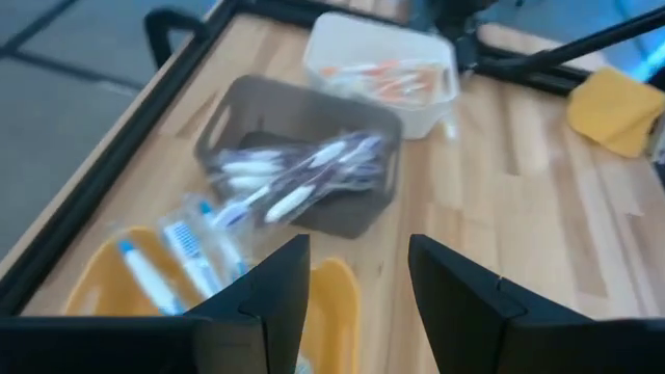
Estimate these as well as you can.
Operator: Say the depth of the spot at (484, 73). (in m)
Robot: Its depth is about 0.589 meters.
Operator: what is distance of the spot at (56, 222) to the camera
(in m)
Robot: Around 0.320 meters.
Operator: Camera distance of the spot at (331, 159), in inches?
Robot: 14.1 inches, roughly.
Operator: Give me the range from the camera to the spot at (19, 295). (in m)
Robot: It's roughly 0.287 meters from the lens.
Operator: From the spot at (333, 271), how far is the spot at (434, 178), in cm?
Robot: Somewhere around 22.9 centimeters.
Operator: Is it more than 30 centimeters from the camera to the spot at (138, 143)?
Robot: Yes
